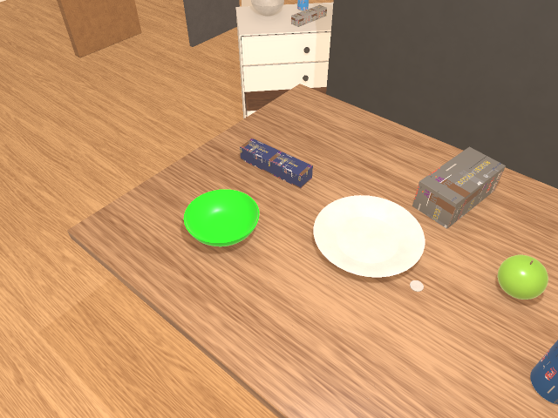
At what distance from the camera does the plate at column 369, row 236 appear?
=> approx. 93.5 centimeters
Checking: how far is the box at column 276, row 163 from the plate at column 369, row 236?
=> approx. 28.0 centimeters
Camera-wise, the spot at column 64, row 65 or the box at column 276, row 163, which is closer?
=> the box at column 276, row 163
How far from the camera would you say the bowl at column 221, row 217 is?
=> approx. 97.6 centimeters
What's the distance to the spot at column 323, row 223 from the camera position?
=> approx. 94.5 centimeters
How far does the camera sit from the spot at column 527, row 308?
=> approx. 81.5 centimeters
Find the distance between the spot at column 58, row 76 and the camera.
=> approx. 313.3 centimeters
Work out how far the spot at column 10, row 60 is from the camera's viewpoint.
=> approx. 330.2 centimeters
